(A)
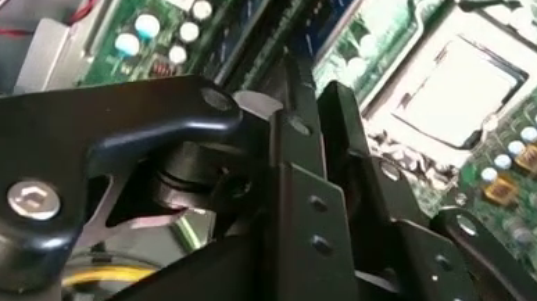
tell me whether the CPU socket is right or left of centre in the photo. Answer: right
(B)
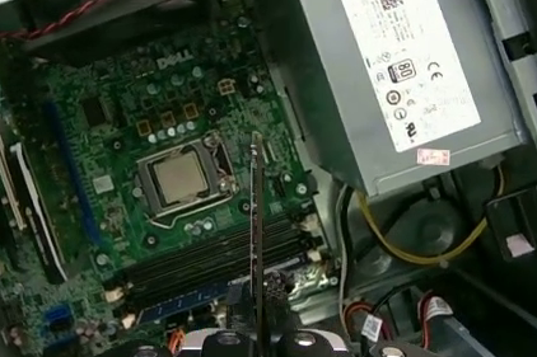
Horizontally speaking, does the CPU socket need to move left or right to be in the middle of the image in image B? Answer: right
